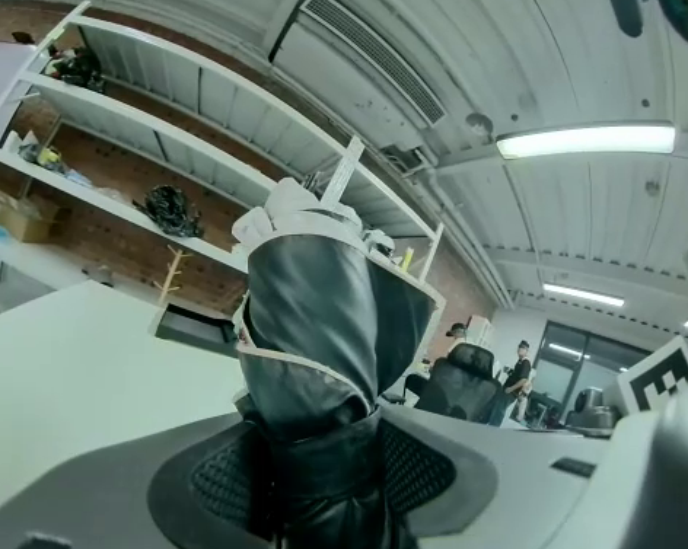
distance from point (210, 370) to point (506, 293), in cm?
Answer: 455.8 cm.
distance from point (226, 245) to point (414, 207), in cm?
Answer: 208.6 cm.
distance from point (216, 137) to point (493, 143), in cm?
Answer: 227.9 cm.
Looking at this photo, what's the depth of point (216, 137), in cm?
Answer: 135.9 cm.
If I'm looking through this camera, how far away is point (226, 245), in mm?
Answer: 1518 mm.
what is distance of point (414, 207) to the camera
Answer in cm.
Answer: 257.1 cm.
